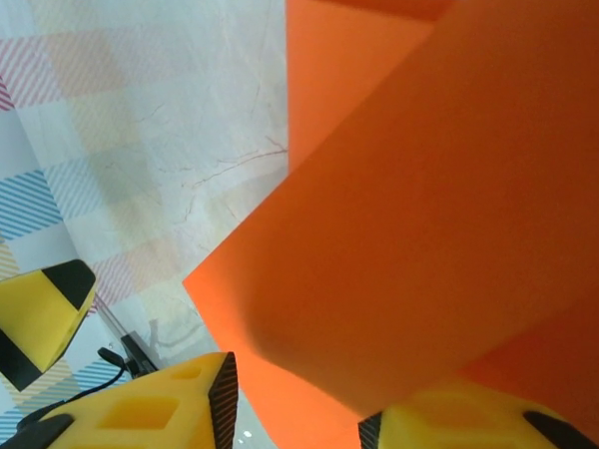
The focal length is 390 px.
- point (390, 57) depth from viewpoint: 6.9 centimeters
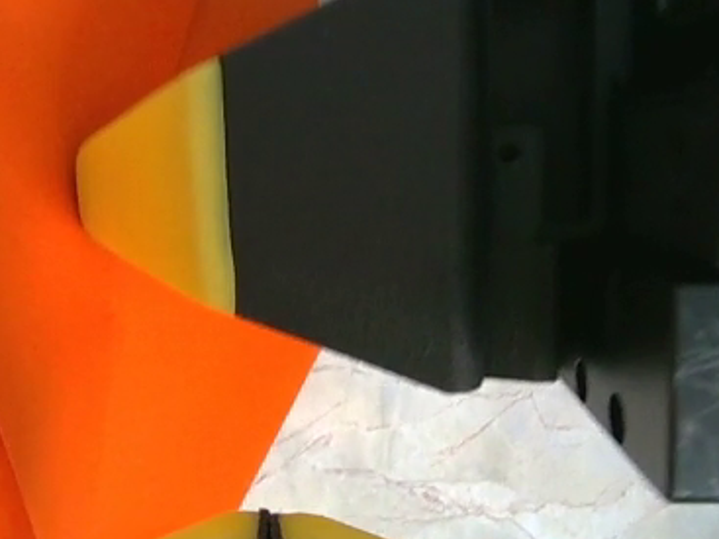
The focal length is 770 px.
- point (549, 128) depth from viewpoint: 10.8 centimeters
